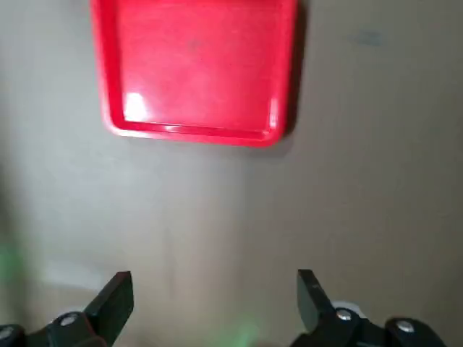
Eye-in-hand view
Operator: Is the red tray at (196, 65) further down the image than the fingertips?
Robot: no
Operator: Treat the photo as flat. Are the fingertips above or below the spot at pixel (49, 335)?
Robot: above
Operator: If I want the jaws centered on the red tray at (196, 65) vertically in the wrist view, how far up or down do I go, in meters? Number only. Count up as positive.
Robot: 0.205
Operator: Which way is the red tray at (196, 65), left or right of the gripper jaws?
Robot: left
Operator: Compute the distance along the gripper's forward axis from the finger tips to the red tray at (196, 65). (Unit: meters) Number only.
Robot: 0.354
